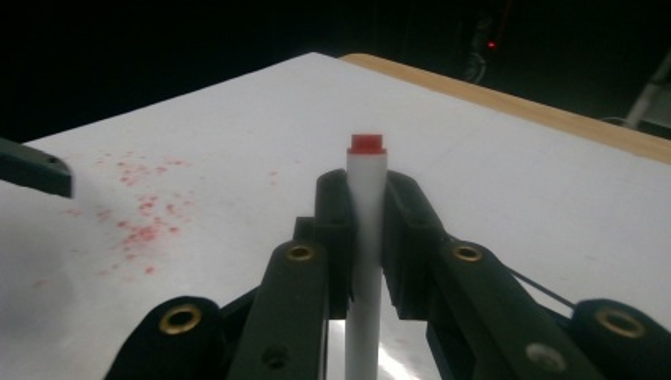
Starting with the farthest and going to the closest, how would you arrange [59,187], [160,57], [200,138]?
1. [160,57]
2. [200,138]
3. [59,187]

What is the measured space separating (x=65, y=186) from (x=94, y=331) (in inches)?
2.89

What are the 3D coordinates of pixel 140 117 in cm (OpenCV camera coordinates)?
(-19.5, -7.2, 34.2)

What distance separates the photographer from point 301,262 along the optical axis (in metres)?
0.068

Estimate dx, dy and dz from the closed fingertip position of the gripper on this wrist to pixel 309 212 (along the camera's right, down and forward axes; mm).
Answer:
(-26, 9, 122)

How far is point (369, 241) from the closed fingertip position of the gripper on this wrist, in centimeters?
2.0

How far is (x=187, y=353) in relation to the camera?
5.1 cm

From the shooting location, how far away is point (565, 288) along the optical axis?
18.6cm

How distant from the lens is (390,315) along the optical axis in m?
0.170

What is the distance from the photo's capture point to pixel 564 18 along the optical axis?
143.7cm

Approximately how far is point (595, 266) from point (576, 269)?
0.013 meters

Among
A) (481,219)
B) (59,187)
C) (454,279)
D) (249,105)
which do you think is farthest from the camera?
(249,105)

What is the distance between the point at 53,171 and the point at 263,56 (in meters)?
1.026

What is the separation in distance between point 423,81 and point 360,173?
1.339 feet

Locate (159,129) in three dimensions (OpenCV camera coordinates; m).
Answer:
(-0.167, -0.057, 0.325)

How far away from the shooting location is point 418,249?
0.246 ft

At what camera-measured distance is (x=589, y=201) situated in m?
0.243

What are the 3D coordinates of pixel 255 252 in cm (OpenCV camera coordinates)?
(-4.8, 3.8, 20.6)

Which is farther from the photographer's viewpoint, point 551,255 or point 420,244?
point 551,255

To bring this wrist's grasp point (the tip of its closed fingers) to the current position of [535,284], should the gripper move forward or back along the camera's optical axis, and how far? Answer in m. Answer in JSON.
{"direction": "forward", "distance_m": 0.073}

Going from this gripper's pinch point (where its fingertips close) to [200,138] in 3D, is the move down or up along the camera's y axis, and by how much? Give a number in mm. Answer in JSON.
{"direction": "up", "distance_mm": 53}

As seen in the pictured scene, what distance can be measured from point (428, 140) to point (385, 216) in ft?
0.770

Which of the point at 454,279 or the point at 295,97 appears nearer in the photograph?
the point at 454,279

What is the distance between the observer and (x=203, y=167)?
0.276 metres

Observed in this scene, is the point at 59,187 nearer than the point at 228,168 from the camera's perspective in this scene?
Yes

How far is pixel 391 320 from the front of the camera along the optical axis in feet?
0.552

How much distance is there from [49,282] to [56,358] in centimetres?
5.2
